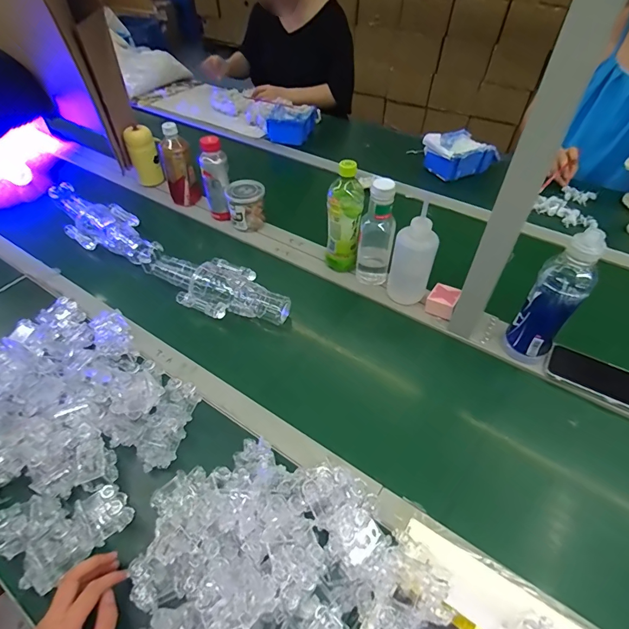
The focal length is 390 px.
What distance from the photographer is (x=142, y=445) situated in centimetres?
51.9

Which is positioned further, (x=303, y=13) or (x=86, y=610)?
(x=303, y=13)

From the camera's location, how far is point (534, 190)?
52.1cm

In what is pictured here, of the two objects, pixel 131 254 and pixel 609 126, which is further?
pixel 609 126

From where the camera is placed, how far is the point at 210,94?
1.33m

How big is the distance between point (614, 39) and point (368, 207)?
823mm

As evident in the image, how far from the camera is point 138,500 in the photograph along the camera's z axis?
0.52m

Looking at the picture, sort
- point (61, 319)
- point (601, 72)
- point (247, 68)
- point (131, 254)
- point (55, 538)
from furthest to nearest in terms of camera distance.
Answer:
point (247, 68)
point (601, 72)
point (131, 254)
point (61, 319)
point (55, 538)

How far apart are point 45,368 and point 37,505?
0.618 ft

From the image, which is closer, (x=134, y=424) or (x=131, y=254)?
(x=134, y=424)

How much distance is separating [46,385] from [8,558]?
0.682 ft

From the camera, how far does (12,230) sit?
111.2 centimetres

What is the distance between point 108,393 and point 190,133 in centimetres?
61.1

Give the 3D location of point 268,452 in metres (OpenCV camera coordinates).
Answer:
(-0.060, 0.182, 0.513)

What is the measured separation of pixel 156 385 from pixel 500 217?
1.751ft

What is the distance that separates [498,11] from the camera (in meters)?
2.12

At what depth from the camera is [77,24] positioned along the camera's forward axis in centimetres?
79.7

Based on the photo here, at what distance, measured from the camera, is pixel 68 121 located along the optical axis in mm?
1135

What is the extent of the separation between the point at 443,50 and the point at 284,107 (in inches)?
69.21

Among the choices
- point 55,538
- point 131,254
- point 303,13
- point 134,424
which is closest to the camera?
point 55,538

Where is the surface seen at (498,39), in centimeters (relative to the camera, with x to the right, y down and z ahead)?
(104.8, -156.4, 221.3)

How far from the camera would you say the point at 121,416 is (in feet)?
1.74

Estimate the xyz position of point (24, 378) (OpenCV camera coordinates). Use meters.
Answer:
(-0.408, 0.090, 0.546)
